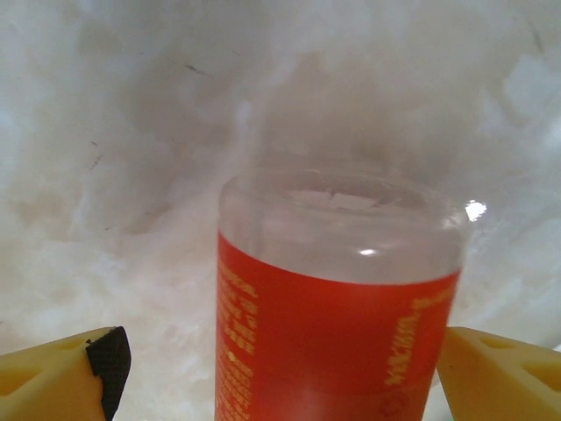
Along the optical axis, the spot at pixel (380, 103) lies beyond the orange-labelled bottle at (337, 338) by 3.8 cm.
In this image, the depth of the spot at pixel (336, 123) is roughly 11.2 cm.
The camera's distance to the spot at pixel (445, 211) comes out to 11.4 cm.
